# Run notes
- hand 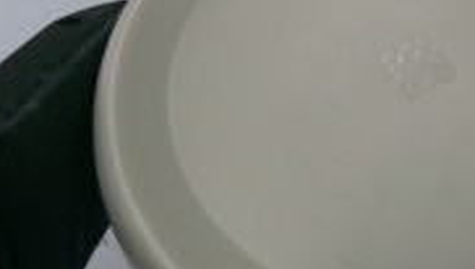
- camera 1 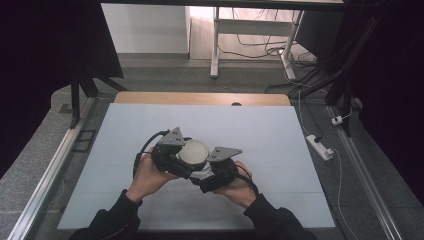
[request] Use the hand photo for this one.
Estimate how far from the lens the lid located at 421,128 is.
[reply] 7.0 cm
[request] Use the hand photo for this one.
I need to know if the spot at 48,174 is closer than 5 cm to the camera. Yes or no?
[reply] No
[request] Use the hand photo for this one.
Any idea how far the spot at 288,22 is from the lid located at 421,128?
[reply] 2.5 cm
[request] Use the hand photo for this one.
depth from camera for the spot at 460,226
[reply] 6.3 cm
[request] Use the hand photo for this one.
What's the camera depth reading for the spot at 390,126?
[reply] 7.0 cm
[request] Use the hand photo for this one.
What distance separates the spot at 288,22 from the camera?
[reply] 8.0 cm
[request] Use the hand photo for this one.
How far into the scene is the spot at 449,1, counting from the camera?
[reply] 7.7 cm
